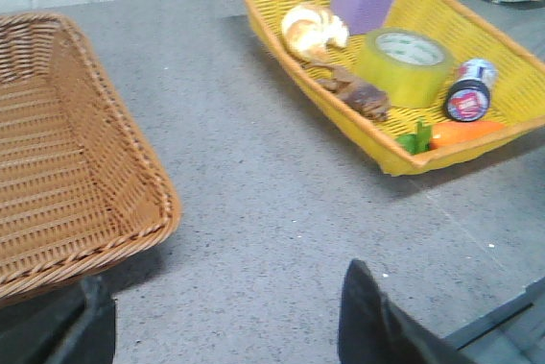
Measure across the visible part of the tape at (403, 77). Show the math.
Physical size ≈ 10.3 cm
Edge pixels: (363, 47), (441, 86)
Size in pixels = √((441 − 363)² + (86 − 47)²) = 87 px
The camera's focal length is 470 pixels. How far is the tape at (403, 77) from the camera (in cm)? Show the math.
Depth = focal length × physical size / size in pixels = 470 × 10.3 / 87 = 55.6 cm
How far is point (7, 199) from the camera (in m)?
0.40
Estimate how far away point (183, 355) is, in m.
0.34
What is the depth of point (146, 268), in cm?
38.3
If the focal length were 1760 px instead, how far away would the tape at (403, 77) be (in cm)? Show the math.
Depth = focal length × physical size / size in pixels = 1760 × 10.3 / 87 = 208.4 cm
